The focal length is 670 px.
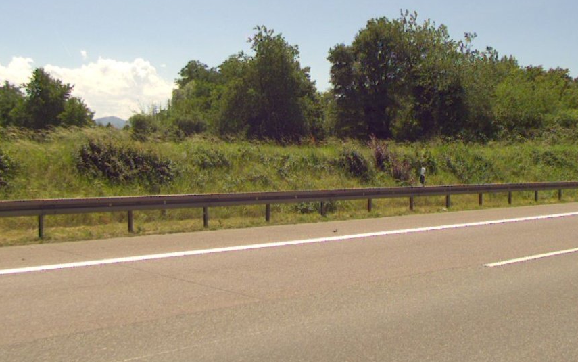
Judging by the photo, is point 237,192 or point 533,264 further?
point 237,192

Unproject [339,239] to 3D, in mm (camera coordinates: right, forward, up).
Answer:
(941, 12911, -1075)

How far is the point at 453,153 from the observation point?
97.4 ft

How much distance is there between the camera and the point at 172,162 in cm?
1894

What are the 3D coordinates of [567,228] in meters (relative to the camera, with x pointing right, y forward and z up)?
(6.15, 15.20, -1.00)

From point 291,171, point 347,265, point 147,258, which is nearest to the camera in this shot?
point 347,265

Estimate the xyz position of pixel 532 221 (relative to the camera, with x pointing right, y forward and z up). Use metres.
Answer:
(6.00, 16.89, -0.95)

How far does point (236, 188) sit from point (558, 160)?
21.7 meters

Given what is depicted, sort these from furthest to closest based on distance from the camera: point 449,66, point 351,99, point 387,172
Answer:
point 351,99 > point 449,66 > point 387,172

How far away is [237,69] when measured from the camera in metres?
66.5

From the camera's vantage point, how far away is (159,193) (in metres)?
17.8

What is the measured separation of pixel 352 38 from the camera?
202ft

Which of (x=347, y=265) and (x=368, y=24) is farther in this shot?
(x=368, y=24)

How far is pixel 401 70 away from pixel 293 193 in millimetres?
45924

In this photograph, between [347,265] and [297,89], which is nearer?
[347,265]

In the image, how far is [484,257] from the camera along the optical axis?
10581mm

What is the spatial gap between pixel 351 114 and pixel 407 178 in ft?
117

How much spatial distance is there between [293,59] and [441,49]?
1795 cm

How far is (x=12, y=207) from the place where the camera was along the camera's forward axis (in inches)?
491

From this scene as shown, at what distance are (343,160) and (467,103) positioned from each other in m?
33.9

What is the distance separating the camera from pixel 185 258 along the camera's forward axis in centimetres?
1030

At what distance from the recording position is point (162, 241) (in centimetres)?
1236

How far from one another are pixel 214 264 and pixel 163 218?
6.04 meters
